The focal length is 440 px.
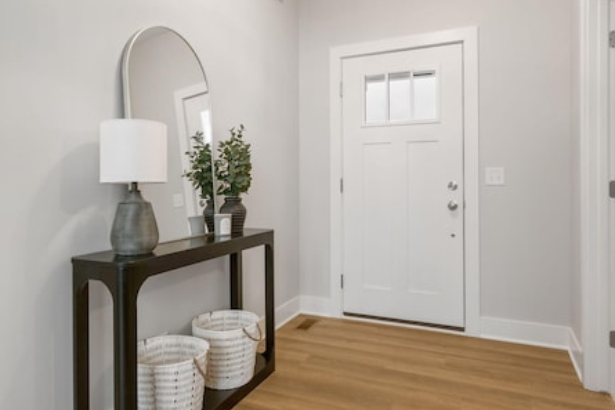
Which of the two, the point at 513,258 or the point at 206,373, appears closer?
the point at 206,373

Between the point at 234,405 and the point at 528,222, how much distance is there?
7.00 feet

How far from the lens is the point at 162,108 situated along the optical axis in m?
2.03

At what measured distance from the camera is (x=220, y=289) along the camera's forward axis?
261 centimetres

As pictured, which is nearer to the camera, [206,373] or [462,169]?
[206,373]

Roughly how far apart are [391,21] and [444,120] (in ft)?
2.77

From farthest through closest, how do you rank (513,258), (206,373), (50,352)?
(513,258)
(206,373)
(50,352)

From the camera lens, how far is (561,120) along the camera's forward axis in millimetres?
2828

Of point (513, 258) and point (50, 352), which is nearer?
point (50, 352)

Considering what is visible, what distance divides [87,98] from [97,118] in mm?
83

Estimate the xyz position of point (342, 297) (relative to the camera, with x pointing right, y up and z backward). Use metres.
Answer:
(0.26, -0.71, -3.49)

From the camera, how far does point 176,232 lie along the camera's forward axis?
2.14 m

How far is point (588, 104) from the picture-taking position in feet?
7.39

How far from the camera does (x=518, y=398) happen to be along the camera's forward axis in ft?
7.29

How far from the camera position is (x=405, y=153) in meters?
3.23

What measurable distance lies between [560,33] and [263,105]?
6.43 ft

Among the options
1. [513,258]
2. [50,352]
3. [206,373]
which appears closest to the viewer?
[50,352]

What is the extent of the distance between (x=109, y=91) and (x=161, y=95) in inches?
10.7

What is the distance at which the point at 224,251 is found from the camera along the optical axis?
215cm

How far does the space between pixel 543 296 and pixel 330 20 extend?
2487mm

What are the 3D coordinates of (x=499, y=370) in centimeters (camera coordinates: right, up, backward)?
(106, -91, -254)

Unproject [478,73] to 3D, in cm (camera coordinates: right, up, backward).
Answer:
(116, 90, -300)

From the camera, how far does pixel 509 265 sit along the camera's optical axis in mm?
3017
